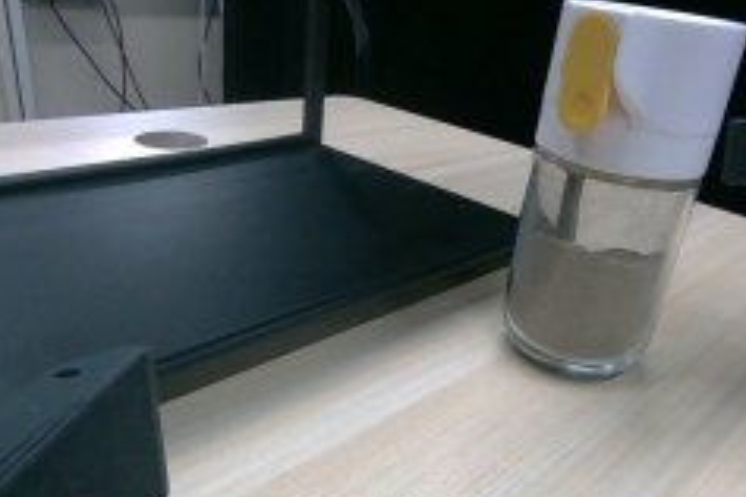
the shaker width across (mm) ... 54
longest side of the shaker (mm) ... 126
